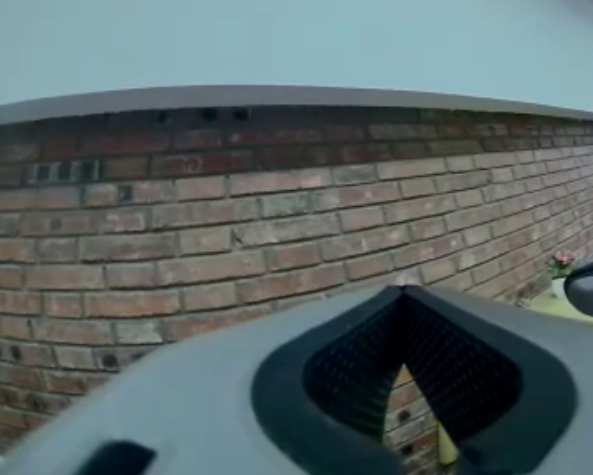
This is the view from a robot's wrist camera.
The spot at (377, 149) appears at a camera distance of 660 mm.
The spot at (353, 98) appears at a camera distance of 564 mm.
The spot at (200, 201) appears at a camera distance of 617 mm.
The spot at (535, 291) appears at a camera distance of 698 mm.
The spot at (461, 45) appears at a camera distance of 549 mm.
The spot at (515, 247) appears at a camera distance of 696 mm.
